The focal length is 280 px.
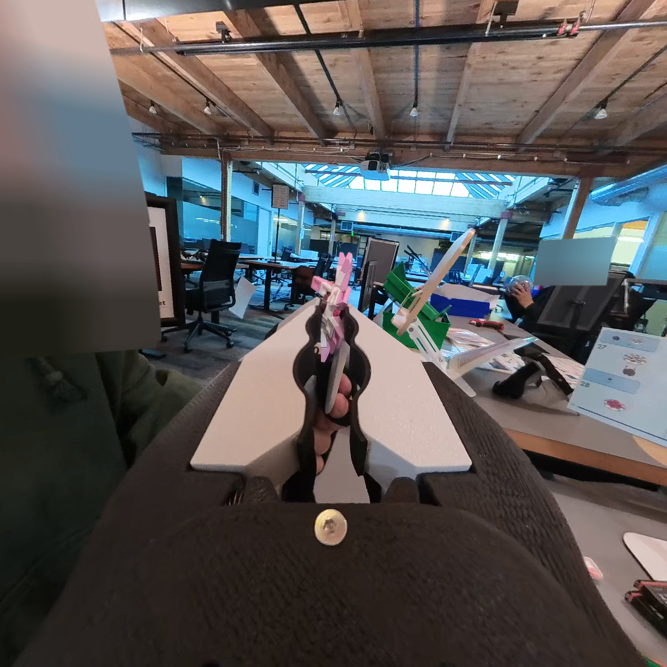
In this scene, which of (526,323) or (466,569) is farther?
(526,323)

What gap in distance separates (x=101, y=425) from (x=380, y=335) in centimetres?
31.7

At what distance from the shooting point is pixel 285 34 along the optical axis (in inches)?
116.08

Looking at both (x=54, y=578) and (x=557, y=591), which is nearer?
(x=557, y=591)

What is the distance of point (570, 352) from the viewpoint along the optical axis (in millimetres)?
1478

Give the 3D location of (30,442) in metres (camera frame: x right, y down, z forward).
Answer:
(-0.242, 0.087, 0.224)

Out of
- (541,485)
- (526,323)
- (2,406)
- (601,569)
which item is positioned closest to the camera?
(541,485)

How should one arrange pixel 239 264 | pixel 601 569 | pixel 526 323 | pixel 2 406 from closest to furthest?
pixel 2 406 < pixel 601 569 < pixel 526 323 < pixel 239 264

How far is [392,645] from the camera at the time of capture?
0.038 m

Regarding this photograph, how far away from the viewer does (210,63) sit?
386.1 cm

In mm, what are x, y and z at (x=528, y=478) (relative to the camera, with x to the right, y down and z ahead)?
(43, 32, 62)

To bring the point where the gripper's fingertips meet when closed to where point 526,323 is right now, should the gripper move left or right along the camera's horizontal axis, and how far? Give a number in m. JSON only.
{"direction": "right", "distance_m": 1.112}

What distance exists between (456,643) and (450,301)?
1.738 metres

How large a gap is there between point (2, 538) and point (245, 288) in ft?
10.873

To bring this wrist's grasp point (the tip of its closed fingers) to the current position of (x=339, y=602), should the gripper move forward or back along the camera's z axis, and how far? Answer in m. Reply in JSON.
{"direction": "back", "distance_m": 0.112}

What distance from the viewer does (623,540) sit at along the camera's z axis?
15.49 inches

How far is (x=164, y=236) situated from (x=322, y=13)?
12.574 feet

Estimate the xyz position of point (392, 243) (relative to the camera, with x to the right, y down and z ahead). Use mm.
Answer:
(405, -622, 1923)

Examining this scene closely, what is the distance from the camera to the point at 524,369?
2.019ft

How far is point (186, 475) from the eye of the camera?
0.205ft

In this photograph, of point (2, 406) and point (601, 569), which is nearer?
point (2, 406)

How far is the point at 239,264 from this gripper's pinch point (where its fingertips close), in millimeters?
4341

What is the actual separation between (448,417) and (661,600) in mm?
472

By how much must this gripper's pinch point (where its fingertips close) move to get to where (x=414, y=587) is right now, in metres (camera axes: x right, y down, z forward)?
(0.013, 0.053, -0.110)

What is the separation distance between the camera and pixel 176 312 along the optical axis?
0.727 m

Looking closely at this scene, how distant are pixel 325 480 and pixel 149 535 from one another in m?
0.428

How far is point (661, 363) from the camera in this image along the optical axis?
34.5cm
